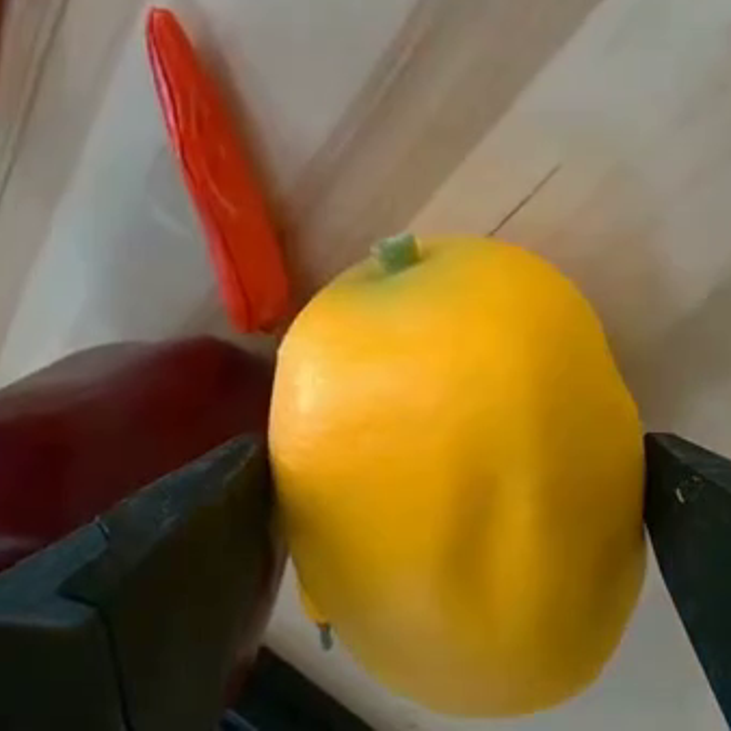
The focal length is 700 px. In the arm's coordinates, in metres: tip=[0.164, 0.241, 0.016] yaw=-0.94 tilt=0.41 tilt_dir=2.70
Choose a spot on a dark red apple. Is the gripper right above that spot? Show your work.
Dark red apple: pixel (29, 472)
Spot straight below the gripper: (465, 470)
Error right in the picture ≈ -0.060 m
Error up in the picture ≈ 0.003 m
Picture right, in the arm's axes = (cos(yaw), sin(yaw)) = (cos(-0.94), sin(-0.94)) = (0.590, -0.808)
Picture up, in the arm's axes = (-sin(yaw), cos(yaw)) = (0.808, 0.590)
Move = error right × picture right + error up × picture up = -0.060 × (0.590, -0.808) + 0.003 × (0.808, 0.590) = (-0.033, 0.050) m
Target = tip + move = (0.164, 0.241) + (-0.033, 0.050) = (0.131, 0.291) m
Length of the move = √((-0.033)² + 0.050²) = 0.060 m
Lined up (within 0.02 m)? 0.060 ≥ 0.02, so no
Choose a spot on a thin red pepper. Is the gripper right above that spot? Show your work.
Thin red pepper: pixel (219, 169)
Spot straight below the gripper: (465, 470)
Error right in the picture ≈ -0.049 m
Error up in the picture ≈ 0.037 m
Picture right, in the arm's axes = (cos(yaw), sin(yaw)) = (cos(-0.94), sin(-0.94)) = (0.590, -0.808)
Picture up, in the arm's axes = (-sin(yaw), cos(yaw)) = (0.808, 0.590)
Move = error right × picture right + error up × picture up = -0.049 × (0.590, -0.808) + 0.037 × (0.808, 0.590) = (0.001, 0.061) m
Target = tip + move = (0.164, 0.241) + (0.001, 0.061) = (0.165, 0.302) m
Length of the move = √(0.001² + 0.061²) = 0.061 m
Lined up (within 0.02 m)? 0.061 ≥ 0.02, so no
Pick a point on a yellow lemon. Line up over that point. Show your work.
Yellow lemon: pixel (457, 472)
Spot straight below the gripper: (465, 470)
Error right in the picture ≈ 0.005 m
Error up in the picture ≈ 0.019 m
Picture right, in the arm's axes = (cos(yaw), sin(yaw)) = (cos(-0.94), sin(-0.94)) = (0.590, -0.808)
Picture up, in the arm's axes = (-sin(yaw), cos(yaw)) = (0.808, 0.590)
Move = error right × picture right + error up × picture up = 0.005 × (0.590, -0.808) + 0.019 × (0.808, 0.590) = (0.018, 0.007) m
Target = tip + move = (0.164, 0.241) + (0.018, 0.007) = (0.182, 0.248) m
Length of the move = √(0.018² + 0.007²) = 0.019 m
Lined up before the move (within 0.02 m)? 0.019 < 0.02, so yes
